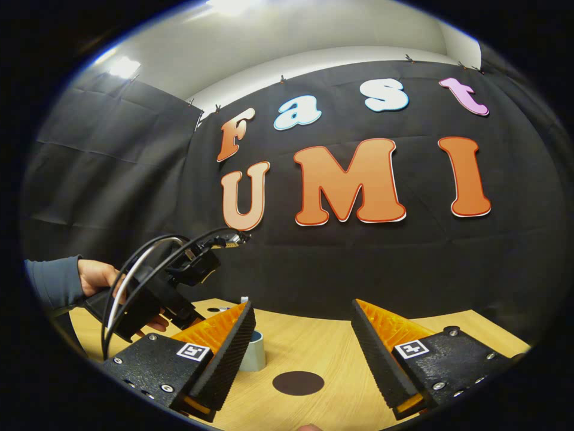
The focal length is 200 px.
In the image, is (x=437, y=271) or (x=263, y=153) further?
(x=263, y=153)

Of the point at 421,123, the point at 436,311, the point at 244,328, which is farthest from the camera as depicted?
the point at 421,123

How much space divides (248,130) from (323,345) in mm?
1007

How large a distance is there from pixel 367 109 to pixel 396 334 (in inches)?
28.63

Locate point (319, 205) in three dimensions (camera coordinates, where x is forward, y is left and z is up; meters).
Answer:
(0.596, -0.102, 0.035)

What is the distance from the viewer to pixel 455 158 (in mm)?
370

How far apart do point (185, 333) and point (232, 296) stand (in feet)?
2.548

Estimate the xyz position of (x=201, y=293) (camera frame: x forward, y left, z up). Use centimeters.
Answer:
(79.8, 42.6, -42.1)

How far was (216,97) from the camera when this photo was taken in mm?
1244

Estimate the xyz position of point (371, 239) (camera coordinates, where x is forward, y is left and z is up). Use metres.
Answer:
(0.506, -0.239, -0.078)

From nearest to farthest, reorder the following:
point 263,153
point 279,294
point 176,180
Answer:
point 279,294 < point 263,153 < point 176,180

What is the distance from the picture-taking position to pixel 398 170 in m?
0.472

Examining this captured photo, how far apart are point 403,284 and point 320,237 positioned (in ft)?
1.010

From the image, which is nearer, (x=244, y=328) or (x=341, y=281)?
(x=244, y=328)

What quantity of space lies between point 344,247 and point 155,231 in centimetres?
91.0

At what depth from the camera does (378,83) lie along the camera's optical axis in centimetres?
52.3

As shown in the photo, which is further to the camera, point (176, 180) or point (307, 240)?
point (176, 180)

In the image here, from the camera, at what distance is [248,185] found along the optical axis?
78.6 cm

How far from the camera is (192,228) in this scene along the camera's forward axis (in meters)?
0.904

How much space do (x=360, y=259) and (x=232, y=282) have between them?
560mm

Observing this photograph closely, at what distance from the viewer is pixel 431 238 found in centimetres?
41.0

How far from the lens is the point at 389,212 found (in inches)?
18.85

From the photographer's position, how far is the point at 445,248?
385 millimetres
